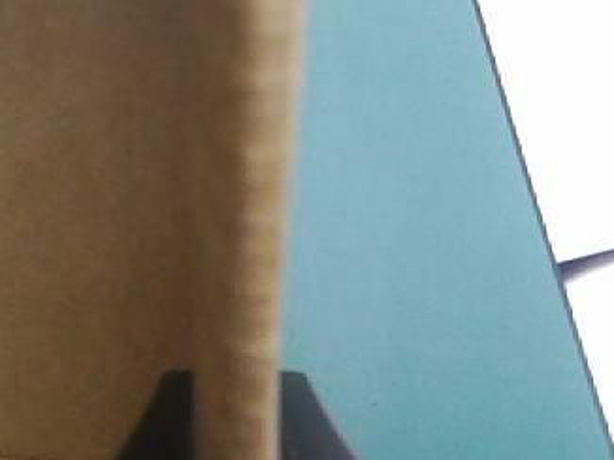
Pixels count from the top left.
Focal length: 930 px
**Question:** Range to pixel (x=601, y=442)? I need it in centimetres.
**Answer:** It's 34.6 centimetres away.

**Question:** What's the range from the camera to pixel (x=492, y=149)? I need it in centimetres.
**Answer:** I'd say 34.6 centimetres.

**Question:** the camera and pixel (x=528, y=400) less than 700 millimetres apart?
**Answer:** Yes

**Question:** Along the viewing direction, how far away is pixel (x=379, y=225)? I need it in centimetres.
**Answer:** I'd say 33.3 centimetres.

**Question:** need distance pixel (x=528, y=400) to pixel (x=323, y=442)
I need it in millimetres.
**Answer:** My estimate is 255 millimetres.

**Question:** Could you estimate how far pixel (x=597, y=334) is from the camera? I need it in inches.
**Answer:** About 13.9 inches from the camera.

